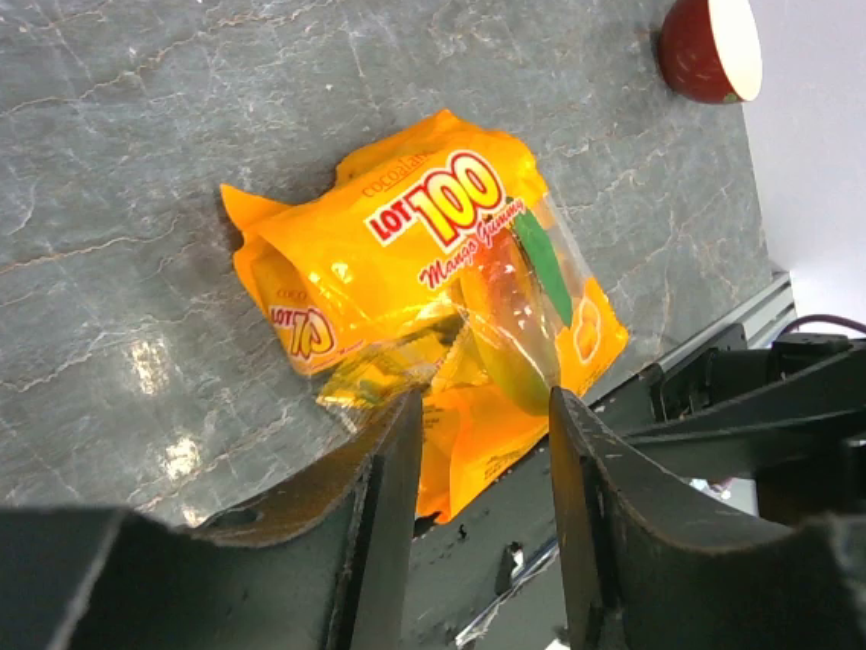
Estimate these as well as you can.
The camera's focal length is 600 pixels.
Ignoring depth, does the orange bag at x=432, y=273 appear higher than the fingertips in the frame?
yes
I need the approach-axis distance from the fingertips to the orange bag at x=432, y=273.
8.3cm
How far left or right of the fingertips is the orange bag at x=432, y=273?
2.1cm left
